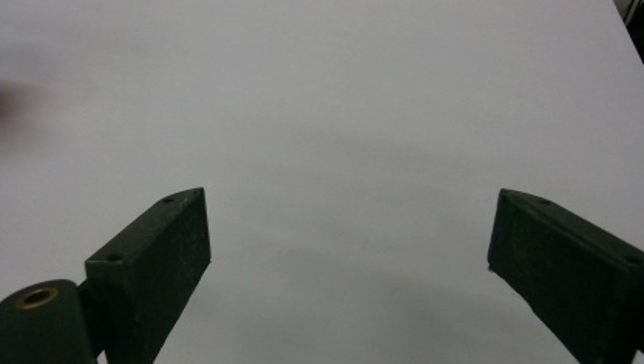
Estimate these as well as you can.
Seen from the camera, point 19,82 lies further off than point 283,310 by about 0.066 meters.
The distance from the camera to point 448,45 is 0.219 meters.
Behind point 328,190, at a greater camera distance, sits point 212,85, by 0.039 meters.
